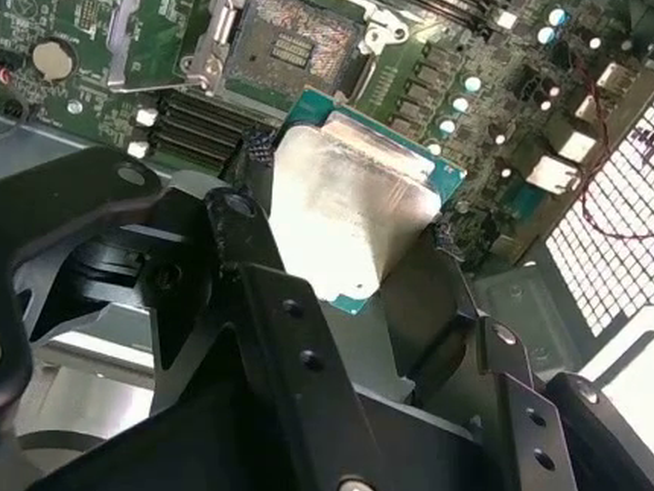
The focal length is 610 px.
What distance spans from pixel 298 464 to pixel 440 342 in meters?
0.064

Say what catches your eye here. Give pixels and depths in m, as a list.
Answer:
- round coin battery (50, 58): 0.301 m

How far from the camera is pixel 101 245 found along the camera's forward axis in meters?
0.098

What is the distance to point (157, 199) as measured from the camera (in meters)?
0.103

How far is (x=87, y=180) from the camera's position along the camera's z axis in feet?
0.309

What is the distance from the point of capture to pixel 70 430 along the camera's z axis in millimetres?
374

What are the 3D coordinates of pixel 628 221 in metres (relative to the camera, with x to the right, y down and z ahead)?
(0.136, -0.011, 0.278)

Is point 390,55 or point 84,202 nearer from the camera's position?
point 84,202

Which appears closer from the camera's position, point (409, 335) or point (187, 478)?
point (187, 478)

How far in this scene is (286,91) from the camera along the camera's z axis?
1.039 feet

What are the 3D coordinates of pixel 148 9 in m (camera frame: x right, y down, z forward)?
(-0.089, -0.117, 0.294)

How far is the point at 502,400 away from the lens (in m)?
0.093

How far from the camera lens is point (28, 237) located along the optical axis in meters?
0.078

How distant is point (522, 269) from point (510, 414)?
0.253m

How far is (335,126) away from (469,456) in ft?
0.265

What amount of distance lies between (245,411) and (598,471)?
6.3cm

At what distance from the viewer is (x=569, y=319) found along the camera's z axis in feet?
0.967

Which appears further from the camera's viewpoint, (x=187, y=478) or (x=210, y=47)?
(x=210, y=47)
